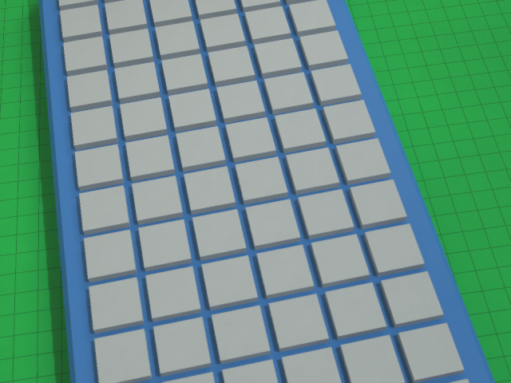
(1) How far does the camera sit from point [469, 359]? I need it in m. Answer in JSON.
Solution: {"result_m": 0.251}
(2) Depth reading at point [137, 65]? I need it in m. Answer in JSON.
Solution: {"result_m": 0.319}
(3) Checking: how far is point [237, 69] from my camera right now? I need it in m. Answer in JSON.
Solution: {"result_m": 0.317}
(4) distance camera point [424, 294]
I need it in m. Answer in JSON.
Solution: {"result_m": 0.260}
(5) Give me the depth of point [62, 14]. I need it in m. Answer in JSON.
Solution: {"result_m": 0.336}
